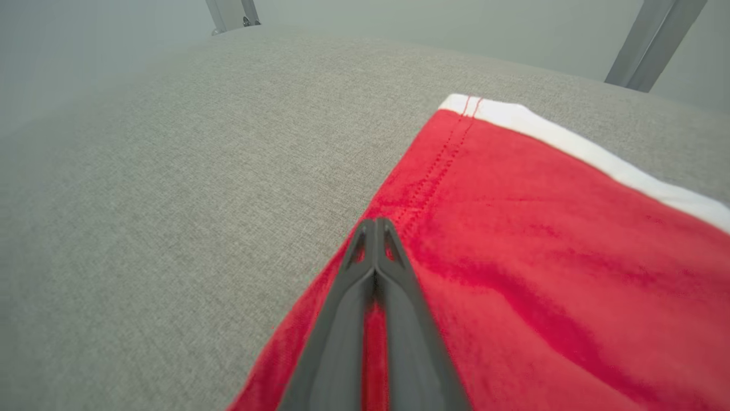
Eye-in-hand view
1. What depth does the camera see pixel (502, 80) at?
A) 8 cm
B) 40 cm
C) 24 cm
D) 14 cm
C
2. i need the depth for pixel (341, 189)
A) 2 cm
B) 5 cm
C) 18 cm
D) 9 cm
C
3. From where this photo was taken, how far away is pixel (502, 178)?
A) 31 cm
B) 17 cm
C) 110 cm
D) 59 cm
B
